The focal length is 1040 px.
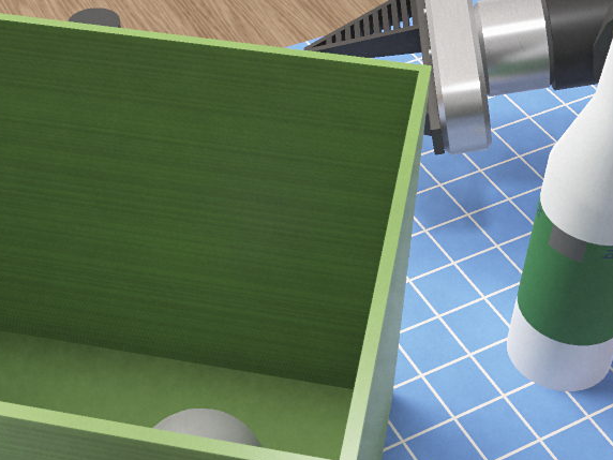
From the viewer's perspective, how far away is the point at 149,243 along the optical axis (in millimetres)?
529

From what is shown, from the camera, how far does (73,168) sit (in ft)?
1.650

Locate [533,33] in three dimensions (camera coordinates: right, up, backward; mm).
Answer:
(131, 113, -603)

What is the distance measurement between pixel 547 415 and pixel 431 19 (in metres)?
0.239

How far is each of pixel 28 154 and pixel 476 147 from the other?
0.258 m

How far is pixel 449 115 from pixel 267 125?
0.536 ft

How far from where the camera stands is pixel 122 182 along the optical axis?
1.650 ft

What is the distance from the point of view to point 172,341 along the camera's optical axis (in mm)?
581

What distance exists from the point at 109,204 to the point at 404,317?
0.200 meters

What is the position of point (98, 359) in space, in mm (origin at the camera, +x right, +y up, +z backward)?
(-119, -74, -591)

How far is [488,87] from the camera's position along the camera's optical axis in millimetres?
623

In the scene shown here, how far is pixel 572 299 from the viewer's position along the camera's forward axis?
534 millimetres

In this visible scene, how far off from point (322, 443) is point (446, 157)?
0.257m

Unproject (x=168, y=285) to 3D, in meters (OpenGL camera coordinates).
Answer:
(-0.073, -0.029, -0.549)

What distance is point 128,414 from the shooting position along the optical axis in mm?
564

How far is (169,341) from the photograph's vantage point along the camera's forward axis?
1.907ft

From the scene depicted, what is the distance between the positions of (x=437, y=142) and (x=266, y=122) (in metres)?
0.172

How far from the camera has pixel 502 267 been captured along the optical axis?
652mm
